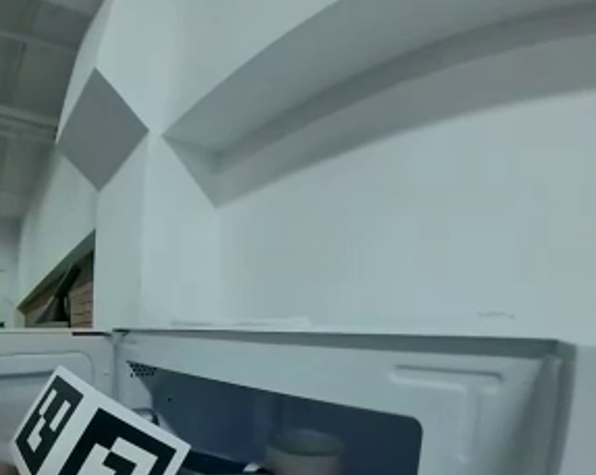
Measure how far the cup at (306, 461) and pixel (233, 229) are from each other. Report lengths in cm.
I get 61.9 cm.
Tell me how far into the scene the cup at (306, 461) sits, measured from the camera. Report lengths in cm.
I'd say 22.8 cm.
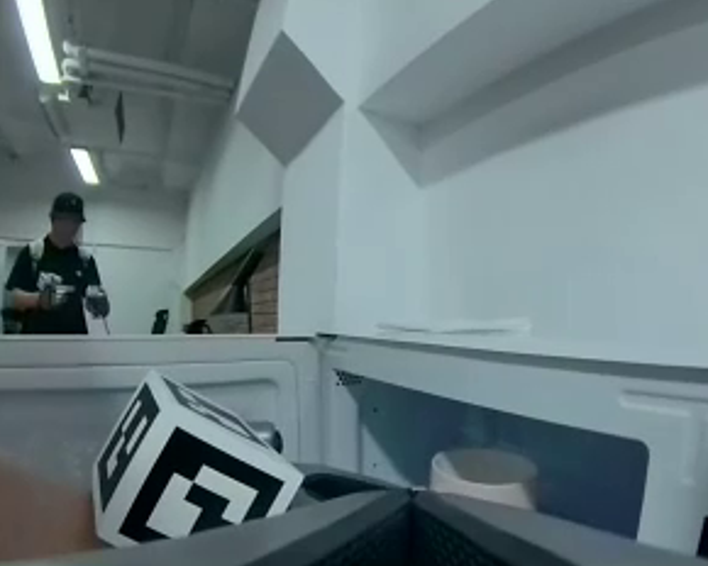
Measure how far pixel (430, 213) and pixel (201, 91) are from each other. Report lengths in cm.
I get 310.3 cm.
Tell me how far into the scene pixel (430, 213) sits, measured from the camera. Report lengths in cm.
I'd say 80.9 cm.
